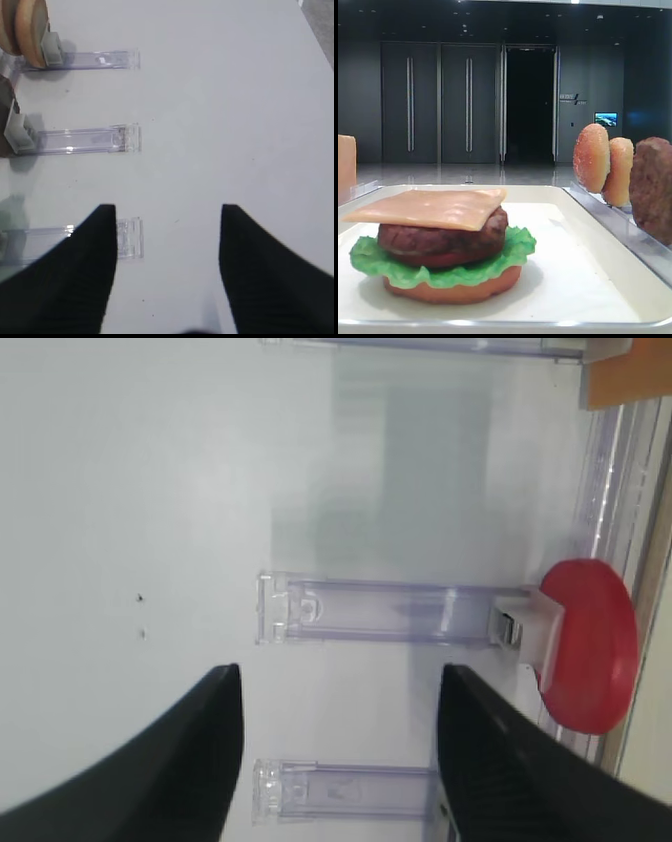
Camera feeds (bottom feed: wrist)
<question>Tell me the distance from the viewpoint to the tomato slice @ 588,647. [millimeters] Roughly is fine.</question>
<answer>Roughly 219 mm</answer>
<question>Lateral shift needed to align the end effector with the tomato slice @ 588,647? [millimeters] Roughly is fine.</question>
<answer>Right by 106 mm</answer>
